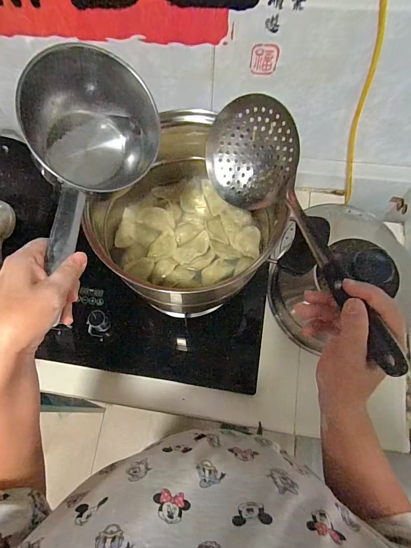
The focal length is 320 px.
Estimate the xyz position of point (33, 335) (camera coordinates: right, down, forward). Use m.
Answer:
(-0.153, 0.056, 0.268)

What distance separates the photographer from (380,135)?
67.3 centimetres

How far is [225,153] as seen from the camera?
48.0 centimetres

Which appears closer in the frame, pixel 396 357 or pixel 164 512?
pixel 164 512

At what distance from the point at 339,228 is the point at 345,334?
1.826 feet

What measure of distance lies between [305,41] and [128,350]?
0.606 metres

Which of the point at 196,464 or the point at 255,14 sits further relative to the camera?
the point at 255,14

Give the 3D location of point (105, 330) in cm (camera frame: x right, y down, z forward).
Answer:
(-21.9, 12.7, 66.4)

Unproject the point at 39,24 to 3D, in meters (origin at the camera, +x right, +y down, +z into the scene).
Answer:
(-0.271, -0.394, 0.563)

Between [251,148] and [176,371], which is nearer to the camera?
[251,148]

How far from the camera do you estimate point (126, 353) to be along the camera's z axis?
66.0 centimetres

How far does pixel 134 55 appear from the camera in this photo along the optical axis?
0.581 metres

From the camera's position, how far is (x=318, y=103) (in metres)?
0.632

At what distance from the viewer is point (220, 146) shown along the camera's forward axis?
477 mm

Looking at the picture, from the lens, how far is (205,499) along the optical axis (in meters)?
0.249

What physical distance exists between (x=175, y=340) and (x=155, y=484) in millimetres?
425

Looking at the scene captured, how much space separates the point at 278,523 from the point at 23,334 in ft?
0.850

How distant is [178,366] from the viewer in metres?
0.657

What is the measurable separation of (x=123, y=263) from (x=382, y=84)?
1.680 ft

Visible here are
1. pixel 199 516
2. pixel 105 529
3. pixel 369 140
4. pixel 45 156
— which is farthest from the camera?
pixel 369 140

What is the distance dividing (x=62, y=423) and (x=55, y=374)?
87.2cm

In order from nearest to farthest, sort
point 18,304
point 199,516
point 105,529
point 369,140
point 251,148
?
1. point 105,529
2. point 199,516
3. point 18,304
4. point 251,148
5. point 369,140

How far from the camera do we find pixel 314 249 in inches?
14.36
